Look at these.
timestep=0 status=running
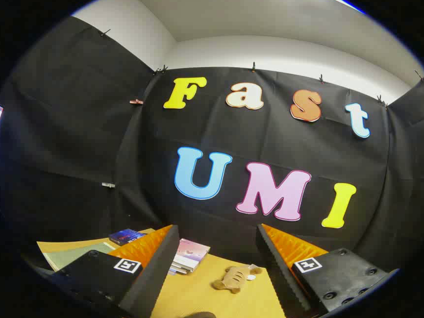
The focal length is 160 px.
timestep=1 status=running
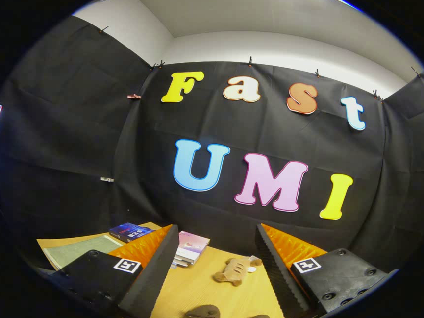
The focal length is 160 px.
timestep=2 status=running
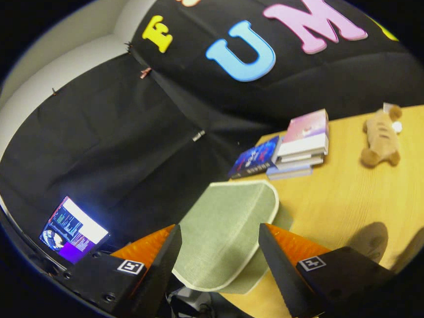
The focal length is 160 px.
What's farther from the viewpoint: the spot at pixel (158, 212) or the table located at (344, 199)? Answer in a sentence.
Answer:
Between the spot at pixel (158, 212) and the table located at (344, 199), the one lying at greater depth is the spot at pixel (158, 212).
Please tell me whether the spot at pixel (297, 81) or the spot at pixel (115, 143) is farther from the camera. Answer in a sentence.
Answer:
Of the spot at pixel (297, 81) and the spot at pixel (115, 143), the one sitting further away is the spot at pixel (115, 143).
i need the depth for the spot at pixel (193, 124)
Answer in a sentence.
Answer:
The spot at pixel (193, 124) sits 1.194 m from the camera.
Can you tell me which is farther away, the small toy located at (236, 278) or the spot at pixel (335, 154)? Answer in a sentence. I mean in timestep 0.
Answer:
From the camera's viewpoint, the farther of the small toy located at (236, 278) and the spot at pixel (335, 154) is the spot at pixel (335, 154).
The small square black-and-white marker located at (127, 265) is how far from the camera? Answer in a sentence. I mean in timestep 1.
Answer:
From where the picture was taken, the small square black-and-white marker located at (127, 265) is about 0.060 m away.
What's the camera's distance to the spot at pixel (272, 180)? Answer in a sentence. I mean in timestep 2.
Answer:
The photo places the spot at pixel (272, 180) at a depth of 0.539 m.
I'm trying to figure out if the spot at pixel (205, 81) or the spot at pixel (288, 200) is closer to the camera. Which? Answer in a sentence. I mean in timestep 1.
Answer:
Weighing the spot at pixel (205, 81) against the spot at pixel (288, 200) for camera distance, the nearer is the spot at pixel (288, 200).
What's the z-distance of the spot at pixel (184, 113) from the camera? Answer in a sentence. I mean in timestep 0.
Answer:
In camera coordinates, the spot at pixel (184, 113) has a depth of 1.088 m.
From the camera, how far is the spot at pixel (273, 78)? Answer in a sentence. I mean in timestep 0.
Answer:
The spot at pixel (273, 78) has a depth from the camera of 0.940 m.
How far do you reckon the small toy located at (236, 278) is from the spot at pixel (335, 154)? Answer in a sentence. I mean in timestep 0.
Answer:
As the crow flies, the small toy located at (236, 278) to the spot at pixel (335, 154) is 0.872 m.
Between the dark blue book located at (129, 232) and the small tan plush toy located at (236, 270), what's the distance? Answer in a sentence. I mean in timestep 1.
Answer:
The direct distance between the dark blue book located at (129, 232) and the small tan plush toy located at (236, 270) works out to 0.531 m.
